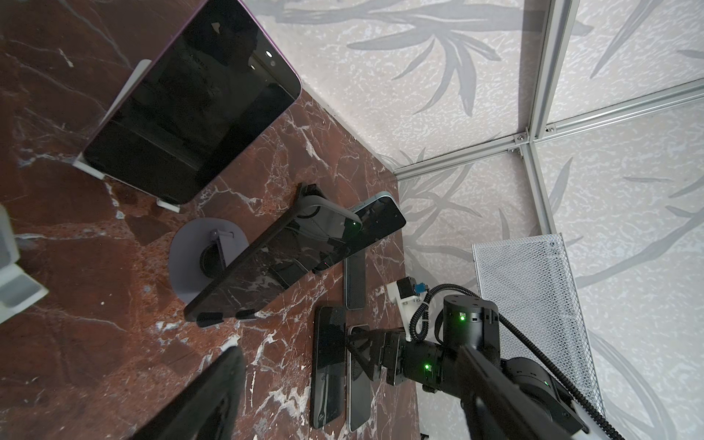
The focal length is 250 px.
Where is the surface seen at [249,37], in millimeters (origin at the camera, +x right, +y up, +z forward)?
(-62, 103, 150)

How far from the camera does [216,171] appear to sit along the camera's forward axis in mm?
203

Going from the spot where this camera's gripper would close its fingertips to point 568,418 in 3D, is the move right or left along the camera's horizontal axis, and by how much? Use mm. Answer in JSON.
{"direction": "right", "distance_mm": 233}

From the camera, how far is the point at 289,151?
1.236 feet

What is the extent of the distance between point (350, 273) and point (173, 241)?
29.6 cm

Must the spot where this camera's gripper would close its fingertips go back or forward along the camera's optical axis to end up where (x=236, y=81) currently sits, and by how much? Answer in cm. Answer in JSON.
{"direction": "forward", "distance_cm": 6.9}

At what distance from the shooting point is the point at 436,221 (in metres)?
0.776

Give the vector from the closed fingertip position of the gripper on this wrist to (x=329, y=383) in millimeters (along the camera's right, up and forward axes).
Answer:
(-30, -176, 269)

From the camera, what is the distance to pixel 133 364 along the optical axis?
18.8 cm

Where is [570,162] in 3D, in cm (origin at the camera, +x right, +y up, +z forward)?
(56.0, 13.4, 62.8)

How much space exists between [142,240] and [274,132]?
0.210m

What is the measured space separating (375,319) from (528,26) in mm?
564

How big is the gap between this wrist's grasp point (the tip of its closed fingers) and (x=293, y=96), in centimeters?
16.7

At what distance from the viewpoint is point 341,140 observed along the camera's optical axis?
52.2cm

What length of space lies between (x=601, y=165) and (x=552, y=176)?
0.095 metres

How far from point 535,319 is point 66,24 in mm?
840

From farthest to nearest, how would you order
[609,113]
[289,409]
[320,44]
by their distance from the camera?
[609,113]
[320,44]
[289,409]

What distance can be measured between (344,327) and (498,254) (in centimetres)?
41.1

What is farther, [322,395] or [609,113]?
[609,113]

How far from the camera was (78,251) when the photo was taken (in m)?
0.173

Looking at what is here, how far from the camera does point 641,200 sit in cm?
55.2

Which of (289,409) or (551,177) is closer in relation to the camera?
(289,409)

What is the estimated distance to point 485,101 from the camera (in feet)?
1.837

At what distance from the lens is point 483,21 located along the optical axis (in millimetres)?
390

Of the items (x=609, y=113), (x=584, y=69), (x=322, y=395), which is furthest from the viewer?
(x=609, y=113)

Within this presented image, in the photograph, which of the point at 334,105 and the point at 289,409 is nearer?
the point at 289,409

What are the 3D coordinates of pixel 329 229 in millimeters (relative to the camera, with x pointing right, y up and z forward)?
(-15, -7, 180)
